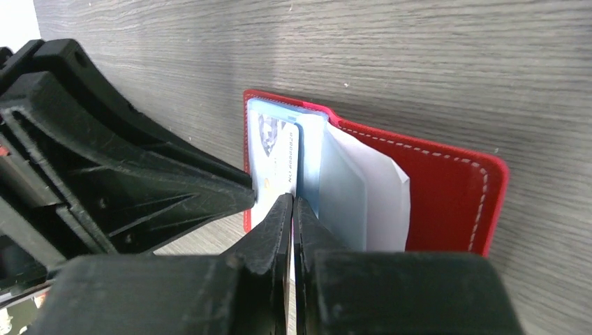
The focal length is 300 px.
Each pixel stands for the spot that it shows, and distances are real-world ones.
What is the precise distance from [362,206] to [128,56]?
0.990ft

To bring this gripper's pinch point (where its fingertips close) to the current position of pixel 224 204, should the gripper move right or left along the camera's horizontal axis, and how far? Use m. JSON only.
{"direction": "left", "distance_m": 0.040}

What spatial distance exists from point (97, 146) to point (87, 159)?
13 millimetres

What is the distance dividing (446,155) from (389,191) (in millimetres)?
27

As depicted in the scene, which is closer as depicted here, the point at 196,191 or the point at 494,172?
the point at 494,172

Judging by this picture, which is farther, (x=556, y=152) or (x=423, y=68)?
(x=423, y=68)

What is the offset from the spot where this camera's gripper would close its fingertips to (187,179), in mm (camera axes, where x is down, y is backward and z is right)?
(-11, -6, -54)

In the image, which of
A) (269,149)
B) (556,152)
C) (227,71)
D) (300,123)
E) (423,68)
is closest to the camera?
(556,152)

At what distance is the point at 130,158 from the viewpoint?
5.35 inches

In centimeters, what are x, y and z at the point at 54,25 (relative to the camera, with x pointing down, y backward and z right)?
(-22.1, -46.1, -37.6)

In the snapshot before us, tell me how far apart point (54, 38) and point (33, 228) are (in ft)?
1.646

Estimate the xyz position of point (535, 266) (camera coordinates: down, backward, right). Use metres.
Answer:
(0.036, -0.110, 0.087)

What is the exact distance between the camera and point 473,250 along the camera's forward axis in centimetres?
11.8

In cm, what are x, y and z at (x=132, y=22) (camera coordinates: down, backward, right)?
(-13.9, -28.4, -15.7)

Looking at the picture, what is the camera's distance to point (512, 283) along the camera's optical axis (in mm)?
116

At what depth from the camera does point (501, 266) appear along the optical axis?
117 mm

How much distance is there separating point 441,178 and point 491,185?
0.017 m

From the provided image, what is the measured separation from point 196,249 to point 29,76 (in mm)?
214

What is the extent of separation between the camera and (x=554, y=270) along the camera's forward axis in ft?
0.349

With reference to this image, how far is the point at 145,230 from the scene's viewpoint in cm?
17.1

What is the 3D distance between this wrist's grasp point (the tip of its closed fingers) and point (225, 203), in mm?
48

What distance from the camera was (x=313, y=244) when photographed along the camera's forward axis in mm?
85

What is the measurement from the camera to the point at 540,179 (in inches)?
4.07

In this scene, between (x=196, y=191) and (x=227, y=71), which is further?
(x=227, y=71)

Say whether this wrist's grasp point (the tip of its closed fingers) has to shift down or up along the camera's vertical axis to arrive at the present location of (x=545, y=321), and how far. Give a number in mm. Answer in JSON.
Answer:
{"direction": "down", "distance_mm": 40}

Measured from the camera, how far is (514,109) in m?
0.105

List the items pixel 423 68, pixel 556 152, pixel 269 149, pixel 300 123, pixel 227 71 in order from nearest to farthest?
pixel 556 152
pixel 423 68
pixel 300 123
pixel 269 149
pixel 227 71
